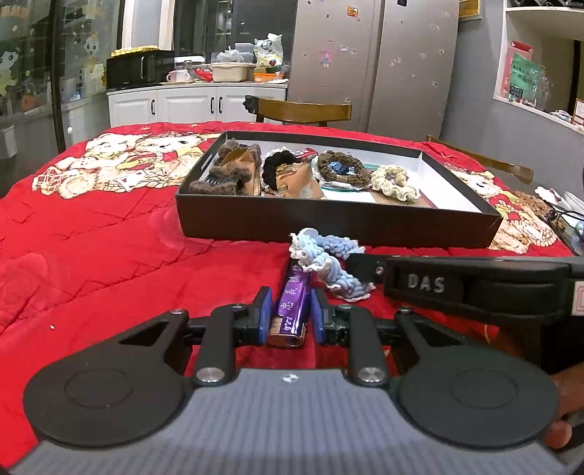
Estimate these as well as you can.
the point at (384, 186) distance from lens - 31 cm
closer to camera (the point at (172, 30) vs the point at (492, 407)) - The point at (492, 407)
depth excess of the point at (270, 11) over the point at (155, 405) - 159 cm
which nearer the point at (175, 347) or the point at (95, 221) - The point at (175, 347)
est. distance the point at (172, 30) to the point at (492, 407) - 258 cm
